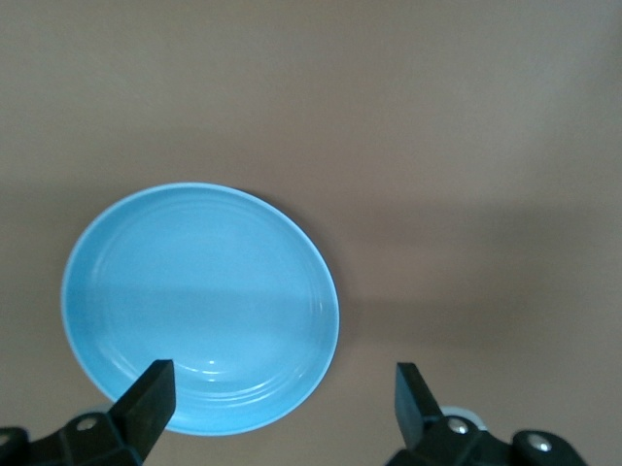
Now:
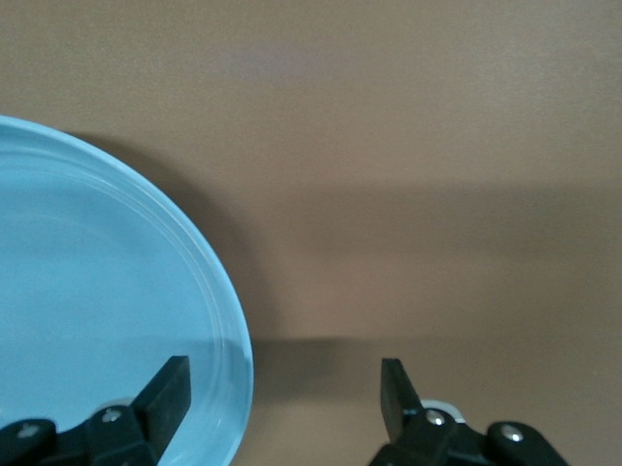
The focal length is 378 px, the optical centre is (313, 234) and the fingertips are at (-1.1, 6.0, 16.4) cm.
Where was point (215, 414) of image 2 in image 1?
[312, 346]
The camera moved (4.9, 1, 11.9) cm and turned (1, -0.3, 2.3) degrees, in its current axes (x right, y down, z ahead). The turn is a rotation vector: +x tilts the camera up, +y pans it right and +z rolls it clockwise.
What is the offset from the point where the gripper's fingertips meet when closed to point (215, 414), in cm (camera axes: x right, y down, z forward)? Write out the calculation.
In image 1: (312, 346)
Lens distortion: small
With the camera's turn undone = (312, 346) rotated by (-1, 0.3, -2.3) degrees = (319, 353)
Disparity in x = 319 - 215 = 104 px
Pixels from centre = 319 - 313 = 6 px
Depth = (focal length · move right - pixels from centre · move ahead) / disparity = (378 · 4.9 - 6 · 11.9) / 104 = (1852.2 - 71.4) / 104 = 1780.8 / 104 = 17.1 cm
Right of the camera = (x - centre x) · depth / focal length = (215 - 313) · 17.1 / 378 = -4.4 cm
Down from the camera = (y - centre y) · depth / focal length = (414 - 234) · 17.1 / 378 = 8.1 cm
Offset = (right, down, depth) - fingertips = (-4.4, 8.1, 17.1) - (-1.1, 6.0, 16.4) = (-3.3, 2.1, 0.7) cm
Is that point where the fingertips would close? no
